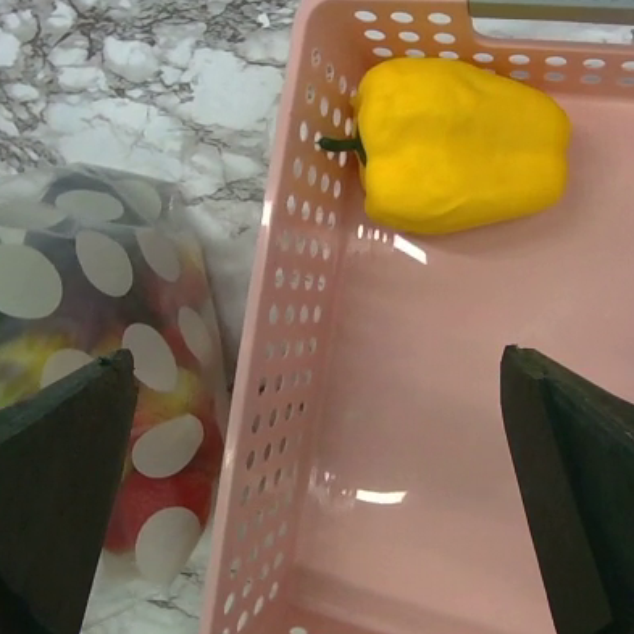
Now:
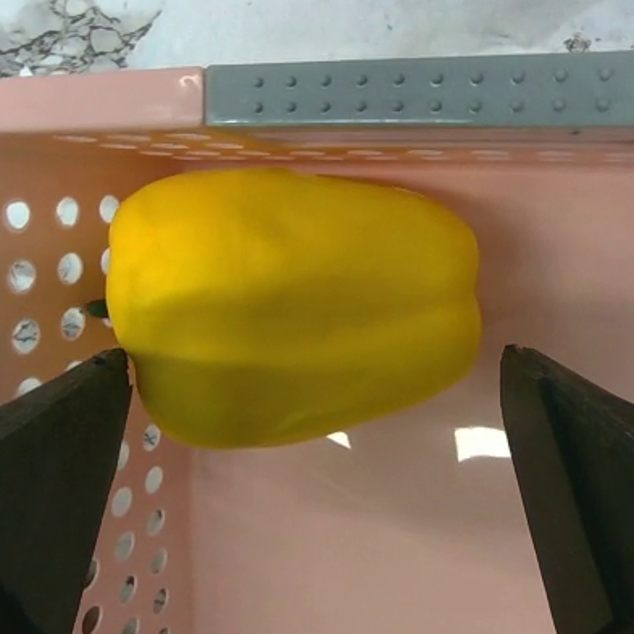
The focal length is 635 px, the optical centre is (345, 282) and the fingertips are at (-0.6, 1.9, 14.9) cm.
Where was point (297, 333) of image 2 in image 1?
[474, 146]
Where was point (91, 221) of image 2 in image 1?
[335, 88]
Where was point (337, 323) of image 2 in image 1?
[496, 145]
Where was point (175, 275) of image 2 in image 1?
[413, 99]
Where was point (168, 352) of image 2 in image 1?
[398, 147]
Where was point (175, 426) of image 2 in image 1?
[392, 194]
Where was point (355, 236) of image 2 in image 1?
[514, 96]
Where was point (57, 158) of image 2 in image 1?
[338, 37]
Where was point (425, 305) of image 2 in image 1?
[540, 150]
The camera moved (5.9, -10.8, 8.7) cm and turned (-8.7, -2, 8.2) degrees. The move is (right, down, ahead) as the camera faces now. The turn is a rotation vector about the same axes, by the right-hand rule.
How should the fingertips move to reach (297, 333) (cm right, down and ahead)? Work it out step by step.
Same point in image 1: (474, 146)
Lens distortion: small
Corrected for the turn = (474, 146) rotated by (8.7, 2, -8.2) degrees = (475, 20)
Shift in y = 20 - 333 = -313 px
Pixels from centre = 20 - 282 = -262 px
Depth = (focal length * move down - pixels from centre * move ahead) / shift = (635 * (-10.8) - (-262) * 8.7) / (-313) = (-6858 - (-2279.4)) / (-313) = -4578.6 / (-313) = 14.6 cm
Right of the camera = (x - centre x) * depth / focal length = (297 - 345) * 14.6 / 635 = -1.1 cm
Down from the camera = (y - centre y) * depth / focal length = (333 - 282) * 14.6 / 635 = 1.2 cm
From the fingertips = (right, down, depth) - fingertips = (-1.1, 1.2, 14.6) - (-0.6, 1.9, 14.9) = (-0.5, -0.7, -0.3) cm
Between the fingers? yes
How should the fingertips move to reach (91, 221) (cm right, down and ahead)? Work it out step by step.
Same point in image 1: (335, 88)
Lens distortion: small
Corrected for the turn = (335, 88) rotated by (8.7, 2, -8.2) degrees = (321, -21)
Shift in y = -21 - 221 = -242 px
Pixels from centre = -21 - 282 = -303 px
Depth = (focal length * move down - pixels from centre * move ahead) / shift = (635 * (-10.8) - (-303) * 8.7) / (-242) = (-6858 - (-2636.1)) / (-242) = -4221.9 / (-242) = 17.4 cm
Right of the camera = (x - centre x) * depth / focal length = (91 - 345) * 17.4 / 635 = -7.0 cm
Down from the camera = (y - centre y) * depth / focal length = (221 - 282) * 17.4 / 635 = -1.7 cm
From the fingertips = (right, down, depth) - fingertips = (-7.0, -1.7, 17.4) - (-0.6, 1.9, 14.9) = (-6.4, -3.6, 2.5) cm
Between the fingers? no
